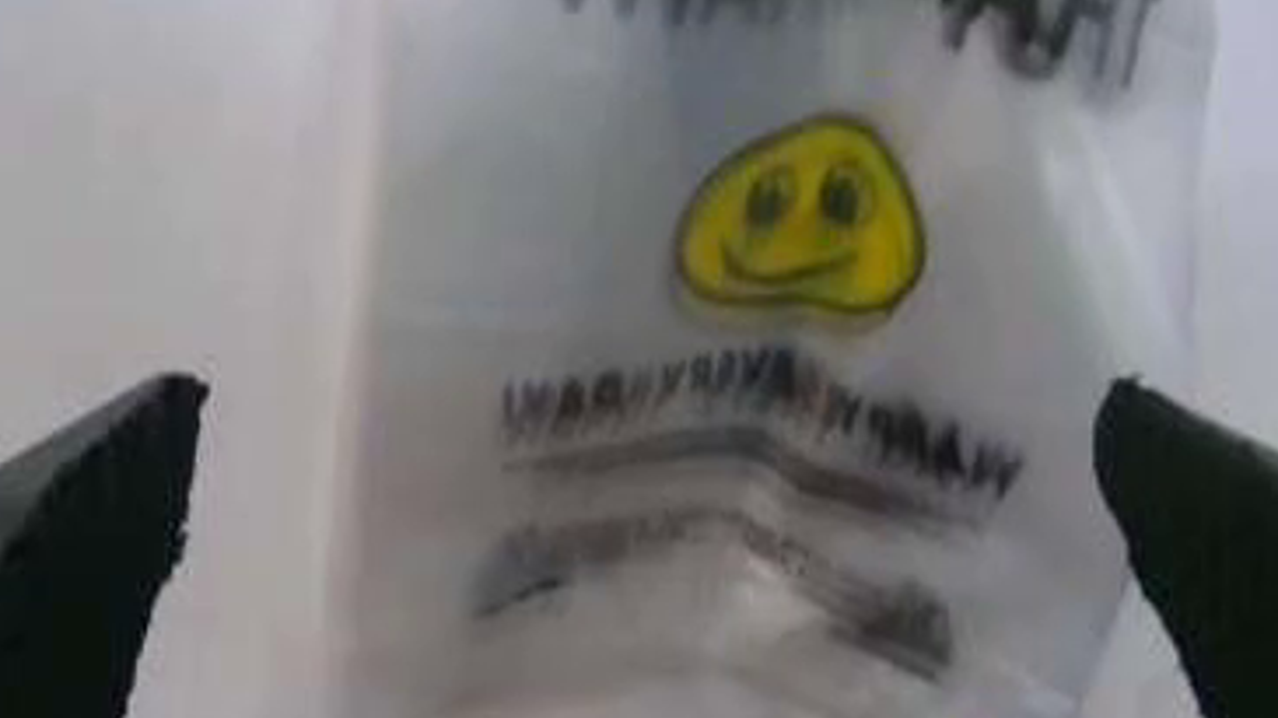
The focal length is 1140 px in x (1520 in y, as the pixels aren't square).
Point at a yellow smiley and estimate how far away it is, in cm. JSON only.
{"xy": [803, 222], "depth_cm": 42.6}
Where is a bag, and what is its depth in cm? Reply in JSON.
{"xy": [793, 19], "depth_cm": 37.7}
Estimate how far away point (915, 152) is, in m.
0.41
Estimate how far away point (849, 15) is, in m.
0.39
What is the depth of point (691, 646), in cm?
51.8
